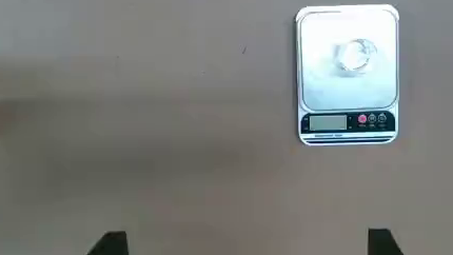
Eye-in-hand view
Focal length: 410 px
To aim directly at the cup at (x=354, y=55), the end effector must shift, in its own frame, up.
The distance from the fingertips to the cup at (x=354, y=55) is 17.6 in.
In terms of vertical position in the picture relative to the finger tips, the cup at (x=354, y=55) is further up.
